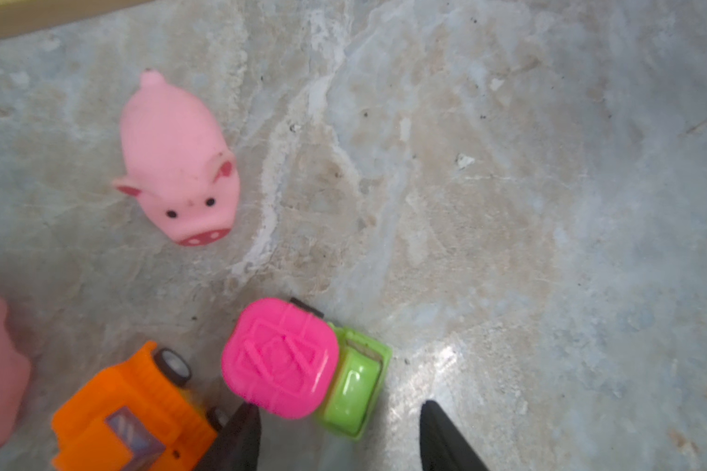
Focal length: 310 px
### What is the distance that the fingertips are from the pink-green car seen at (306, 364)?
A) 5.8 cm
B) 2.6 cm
B

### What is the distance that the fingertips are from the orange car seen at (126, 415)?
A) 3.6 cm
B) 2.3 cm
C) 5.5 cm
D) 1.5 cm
C

